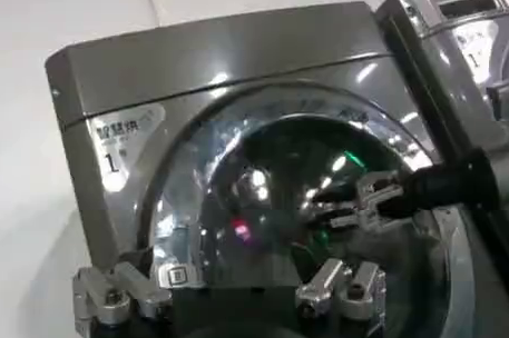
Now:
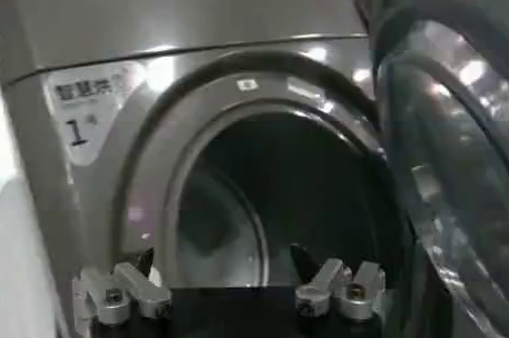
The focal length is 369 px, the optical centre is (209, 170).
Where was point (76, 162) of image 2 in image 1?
[110, 189]
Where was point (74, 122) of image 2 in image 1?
[109, 156]
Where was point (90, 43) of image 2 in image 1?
[124, 92]
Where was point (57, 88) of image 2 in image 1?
[97, 130]
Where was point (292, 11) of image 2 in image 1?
[307, 41]
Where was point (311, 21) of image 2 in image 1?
[327, 48]
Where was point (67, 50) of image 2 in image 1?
[106, 99]
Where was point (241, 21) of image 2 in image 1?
[255, 57]
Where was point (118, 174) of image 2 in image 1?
[143, 196]
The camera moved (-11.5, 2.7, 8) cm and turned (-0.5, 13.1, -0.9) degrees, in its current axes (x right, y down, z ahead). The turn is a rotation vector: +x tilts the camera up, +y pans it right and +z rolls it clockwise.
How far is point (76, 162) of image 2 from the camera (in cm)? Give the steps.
Same point in image 1: (110, 189)
Lens distortion: small
Corrected for the turn = (110, 189) rotated by (0.5, -13.1, 0.9) degrees = (12, 185)
Disparity in x = 12 - 76 = -64 px
Pixels from centre = 12 - 209 = -197 px
Depth = (focal length · move right - pixels from centre · move ahead) / disparity = (369 · (-11.5) - (-197) · 8) / (-64) = (-4243.5 - (-1576)) / (-64) = -2667.5 / (-64) = 41.7 cm
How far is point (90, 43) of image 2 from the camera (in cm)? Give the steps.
Same point in image 1: (124, 92)
Lens distortion: small
Corrected for the turn = (124, 92) rotated by (0.5, -13.1, 0.9) degrees = (30, 80)
Disparity in x = 30 - 90 = -60 px
Pixels from centre = 30 - 209 = -179 px
Depth = (focal length · move right - pixels from centre · move ahead) / disparity = (369 · (-11.5) - (-179) · 8) / (-60) = (-4243.5 - (-1432)) / (-60) = -2811.5 / (-60) = 46.9 cm
